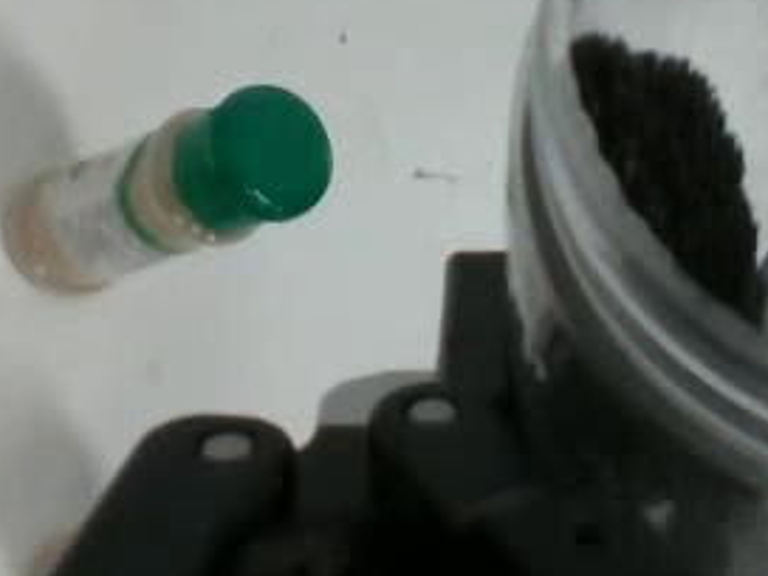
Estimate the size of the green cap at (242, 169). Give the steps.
Real size ≈ 4.0 cm
Endpoints: (189, 206), (318, 119)
Apparent size = √((318 − 189)² + (206 − 119)²) = 156 px
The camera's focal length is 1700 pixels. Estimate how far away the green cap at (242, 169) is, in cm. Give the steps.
Depth = focal length × real size ÷ apparent size = 1700 × 4.0 ÷ 156 = 43.6 cm
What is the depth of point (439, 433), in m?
0.139
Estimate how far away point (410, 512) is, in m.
0.133
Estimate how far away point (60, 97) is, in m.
0.519
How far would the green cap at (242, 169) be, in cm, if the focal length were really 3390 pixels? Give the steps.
Depth = focal length × real size ÷ apparent size = 3390 × 4.0 ÷ 156 = 86.9 cm
